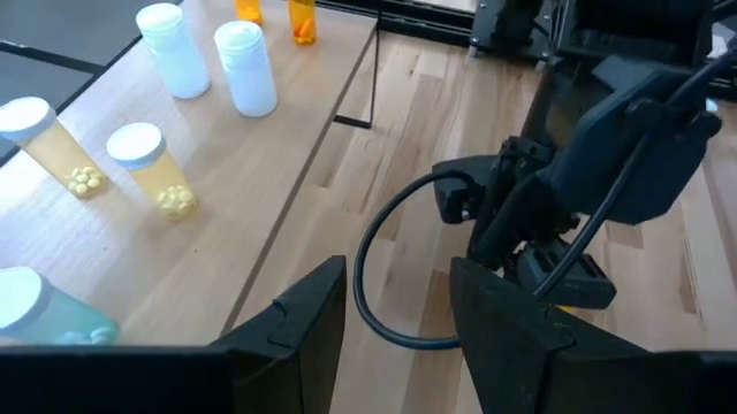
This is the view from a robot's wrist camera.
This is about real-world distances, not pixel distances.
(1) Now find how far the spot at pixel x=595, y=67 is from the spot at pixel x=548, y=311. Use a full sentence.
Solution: Going straight from the spot at pixel x=548, y=311 to the spot at pixel x=595, y=67 covers 0.185 m.
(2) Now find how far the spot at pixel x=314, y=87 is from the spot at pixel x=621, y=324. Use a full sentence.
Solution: Going straight from the spot at pixel x=621, y=324 to the spot at pixel x=314, y=87 covers 0.367 m.
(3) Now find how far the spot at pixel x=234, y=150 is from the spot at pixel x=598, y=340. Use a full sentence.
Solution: Going straight from the spot at pixel x=598, y=340 to the spot at pixel x=234, y=150 covers 0.259 m.
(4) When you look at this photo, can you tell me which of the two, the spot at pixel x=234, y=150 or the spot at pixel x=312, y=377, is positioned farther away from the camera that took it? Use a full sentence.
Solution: In terms of distance to the camera, between the spot at pixel x=234, y=150 and the spot at pixel x=312, y=377 the larger belongs to the spot at pixel x=234, y=150.
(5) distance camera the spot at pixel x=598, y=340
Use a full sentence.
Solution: Looking through the camera, the spot at pixel x=598, y=340 is about 0.061 m away.
